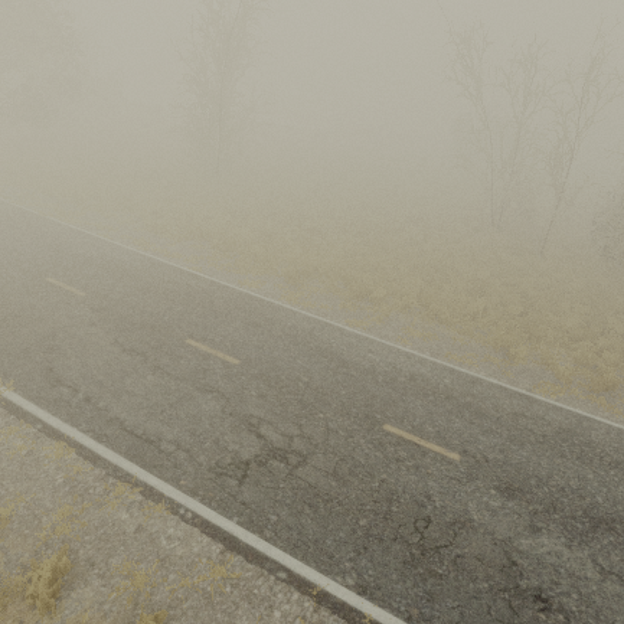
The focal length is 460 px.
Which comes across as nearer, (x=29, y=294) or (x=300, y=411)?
(x=300, y=411)

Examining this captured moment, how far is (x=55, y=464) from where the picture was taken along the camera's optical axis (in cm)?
955

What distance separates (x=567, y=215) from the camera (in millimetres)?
31883

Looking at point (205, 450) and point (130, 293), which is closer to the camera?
point (205, 450)

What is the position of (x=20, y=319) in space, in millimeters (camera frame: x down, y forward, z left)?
(86, 13434, 7716)

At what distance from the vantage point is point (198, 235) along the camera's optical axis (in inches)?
805

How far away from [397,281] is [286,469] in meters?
10.1

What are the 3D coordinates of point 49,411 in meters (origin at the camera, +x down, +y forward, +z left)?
(1.98, 10.57, 5.38)

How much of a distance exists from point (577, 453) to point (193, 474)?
8.29m

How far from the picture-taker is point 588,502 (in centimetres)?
911

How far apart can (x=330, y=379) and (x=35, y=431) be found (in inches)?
248

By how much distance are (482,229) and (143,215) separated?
18429mm

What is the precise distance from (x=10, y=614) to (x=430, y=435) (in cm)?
757

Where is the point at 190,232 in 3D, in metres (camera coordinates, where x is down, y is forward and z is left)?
(-3.53, 20.34, 5.12)

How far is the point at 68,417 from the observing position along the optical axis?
1044 cm

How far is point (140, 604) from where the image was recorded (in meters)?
7.48

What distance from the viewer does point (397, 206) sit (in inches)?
1148

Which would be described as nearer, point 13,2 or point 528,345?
point 528,345

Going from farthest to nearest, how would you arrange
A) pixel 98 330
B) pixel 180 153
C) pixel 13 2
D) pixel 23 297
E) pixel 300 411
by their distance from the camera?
pixel 180 153
pixel 13 2
pixel 23 297
pixel 98 330
pixel 300 411

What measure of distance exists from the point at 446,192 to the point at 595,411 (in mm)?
25342

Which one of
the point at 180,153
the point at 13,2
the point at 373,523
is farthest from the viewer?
the point at 180,153
